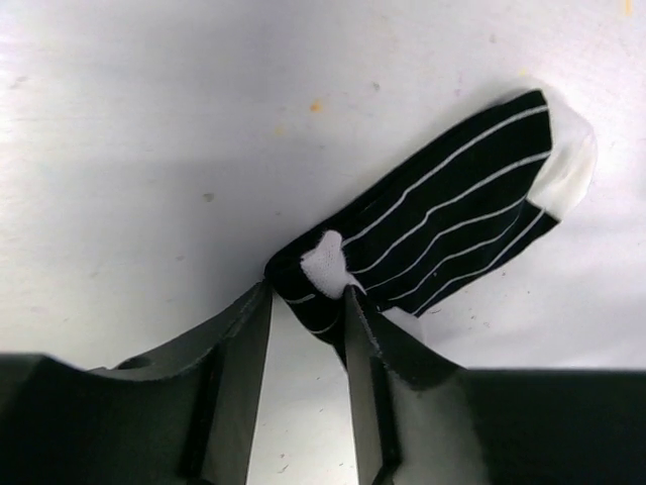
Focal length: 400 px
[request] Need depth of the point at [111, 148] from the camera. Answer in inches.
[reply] 4.1 inches
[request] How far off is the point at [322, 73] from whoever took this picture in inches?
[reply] 4.7 inches
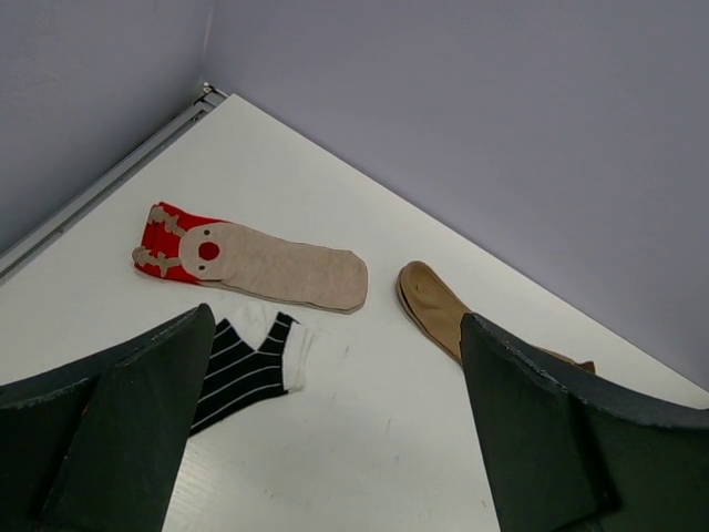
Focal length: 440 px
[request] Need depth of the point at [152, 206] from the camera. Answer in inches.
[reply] 17.4 inches
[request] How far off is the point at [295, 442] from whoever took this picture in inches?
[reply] 15.6 inches
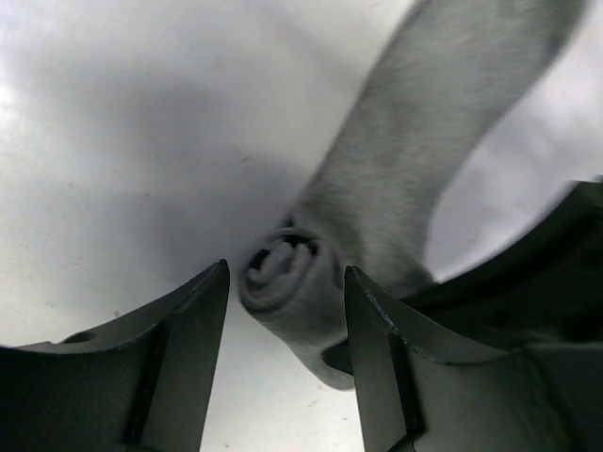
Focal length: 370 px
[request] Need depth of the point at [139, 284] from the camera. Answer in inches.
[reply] 5.5 inches
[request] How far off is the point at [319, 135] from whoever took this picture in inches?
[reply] 5.7 inches
